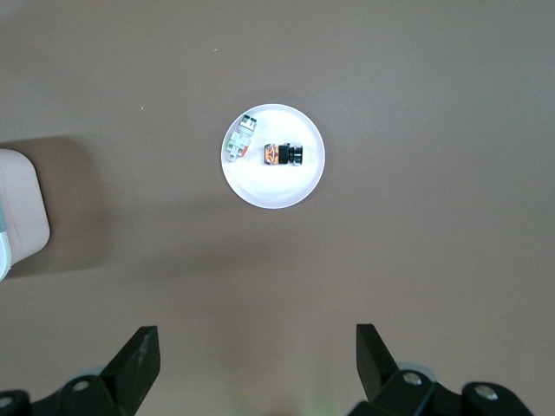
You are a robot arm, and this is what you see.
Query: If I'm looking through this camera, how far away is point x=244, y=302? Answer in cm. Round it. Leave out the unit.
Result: 66
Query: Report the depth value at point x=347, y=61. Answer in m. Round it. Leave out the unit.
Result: 0.58
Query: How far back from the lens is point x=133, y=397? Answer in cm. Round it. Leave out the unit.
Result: 13
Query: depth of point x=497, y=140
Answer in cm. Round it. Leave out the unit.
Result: 60
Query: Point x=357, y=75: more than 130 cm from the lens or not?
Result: Nope.
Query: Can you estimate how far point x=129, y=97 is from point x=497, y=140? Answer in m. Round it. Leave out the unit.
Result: 0.67
